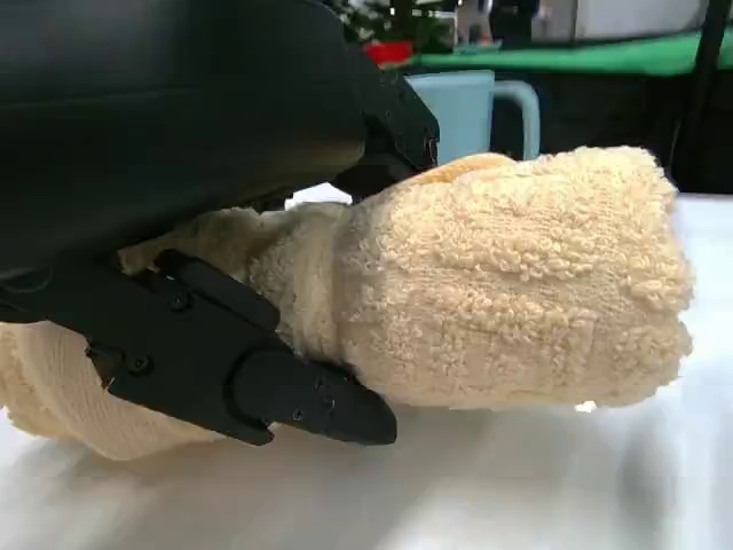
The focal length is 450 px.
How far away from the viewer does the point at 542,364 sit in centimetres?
9.4

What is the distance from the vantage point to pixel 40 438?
0.155 meters

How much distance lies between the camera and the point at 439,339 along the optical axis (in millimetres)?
98

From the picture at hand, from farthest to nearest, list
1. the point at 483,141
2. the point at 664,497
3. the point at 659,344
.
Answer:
the point at 483,141
the point at 664,497
the point at 659,344

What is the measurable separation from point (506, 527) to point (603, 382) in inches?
1.76

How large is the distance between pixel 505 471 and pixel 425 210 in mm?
77

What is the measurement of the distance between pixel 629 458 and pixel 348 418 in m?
0.082

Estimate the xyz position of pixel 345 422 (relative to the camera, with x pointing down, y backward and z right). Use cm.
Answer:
(3.3, -10.2, -0.6)

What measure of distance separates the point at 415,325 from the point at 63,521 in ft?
0.369

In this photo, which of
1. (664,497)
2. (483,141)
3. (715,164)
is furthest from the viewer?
(715,164)

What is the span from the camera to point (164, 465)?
13.9cm

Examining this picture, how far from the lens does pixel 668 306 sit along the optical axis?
0.282 feet

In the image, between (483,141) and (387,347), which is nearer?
(387,347)

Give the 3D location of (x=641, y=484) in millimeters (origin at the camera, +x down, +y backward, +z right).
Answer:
(55, -117, 71)

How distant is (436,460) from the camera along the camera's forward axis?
131mm

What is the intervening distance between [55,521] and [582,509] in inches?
5.52

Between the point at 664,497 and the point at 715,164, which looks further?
the point at 715,164

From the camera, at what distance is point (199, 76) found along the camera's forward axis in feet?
0.203

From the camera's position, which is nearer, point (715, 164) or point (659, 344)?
point (659, 344)

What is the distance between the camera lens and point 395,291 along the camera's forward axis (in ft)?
0.325

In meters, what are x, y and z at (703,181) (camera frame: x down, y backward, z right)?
(-0.135, -0.629, 0.468)

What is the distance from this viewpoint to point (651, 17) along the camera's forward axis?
125.0 cm

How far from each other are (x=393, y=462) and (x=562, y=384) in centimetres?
5.9
